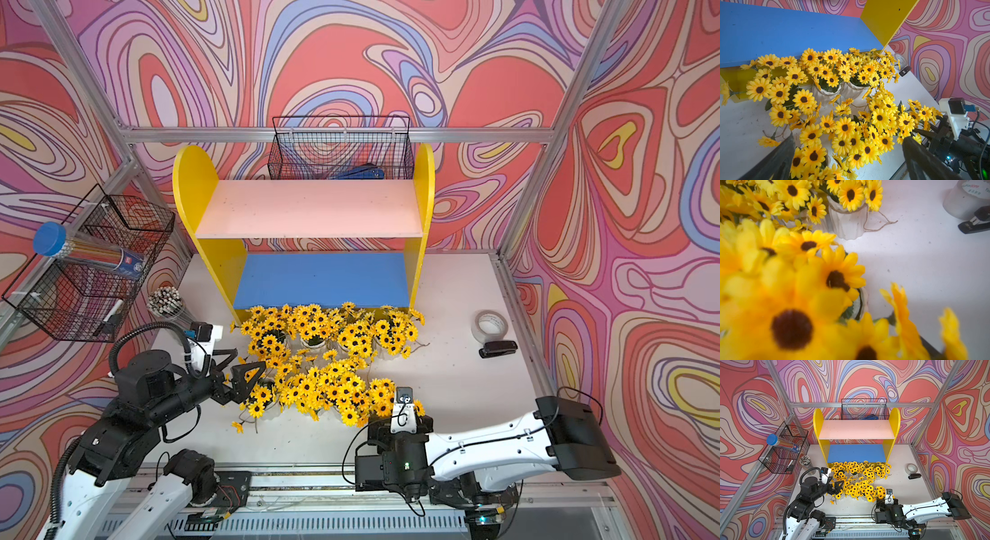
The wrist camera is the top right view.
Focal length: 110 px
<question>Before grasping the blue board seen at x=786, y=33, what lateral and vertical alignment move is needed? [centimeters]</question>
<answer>left: 17.0 / up: 6.0</answer>
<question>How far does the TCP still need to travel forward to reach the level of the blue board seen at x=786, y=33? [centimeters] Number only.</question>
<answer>25.9</answer>
